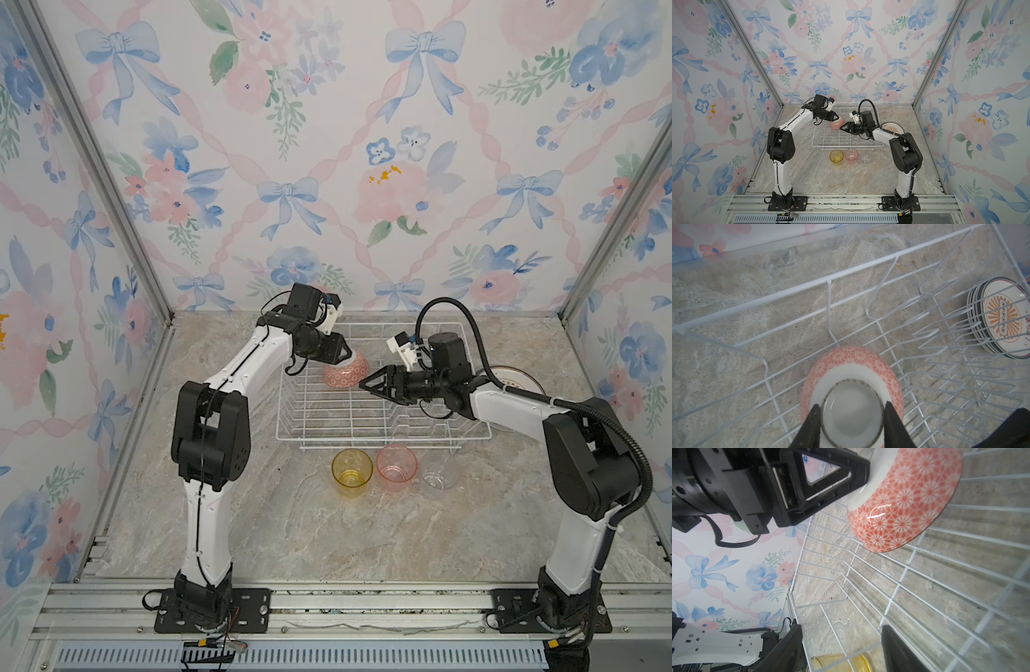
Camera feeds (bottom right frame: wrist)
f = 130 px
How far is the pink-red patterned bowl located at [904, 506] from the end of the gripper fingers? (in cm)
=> ~10.1 centimeters
